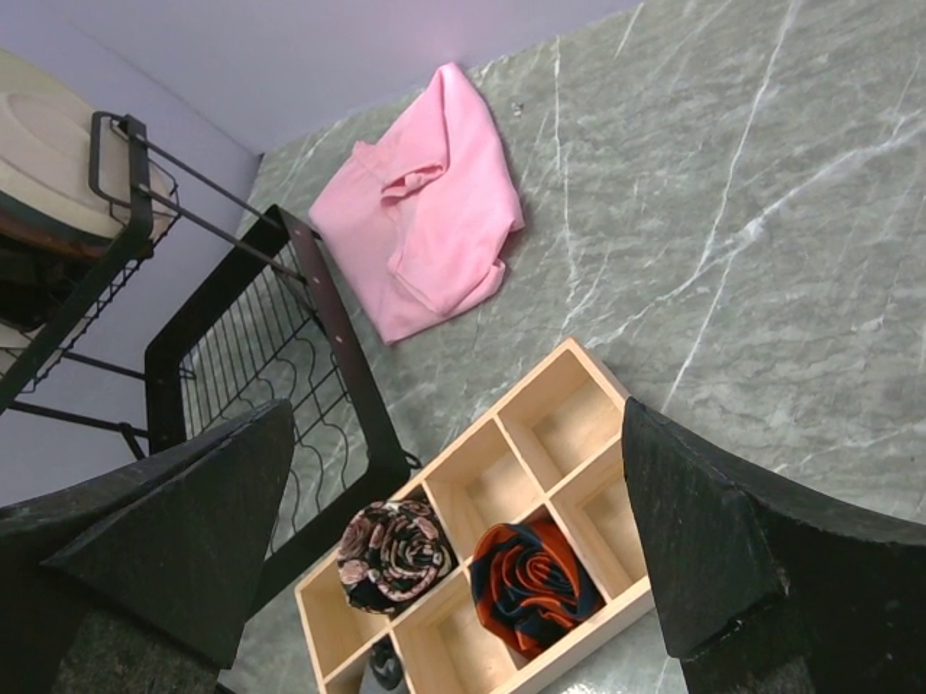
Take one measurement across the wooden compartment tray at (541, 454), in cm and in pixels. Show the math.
Physical size ≈ 16.5 cm
Edge pixels: (415, 477), (580, 660)
Size in the image = √((580 - 415)² + (660 - 477)²) = 246 px
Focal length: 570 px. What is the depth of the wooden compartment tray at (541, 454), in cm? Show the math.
Distance = focal length × physical size / size in the image = 570 × 16.5 / 246 = 38.2 cm
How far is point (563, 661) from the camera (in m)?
0.340
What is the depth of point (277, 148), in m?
0.900
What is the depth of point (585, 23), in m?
0.585
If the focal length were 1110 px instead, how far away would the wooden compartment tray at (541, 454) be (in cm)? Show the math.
Distance = focal length × physical size / size in the image = 1110 × 16.5 / 246 = 74.5 cm
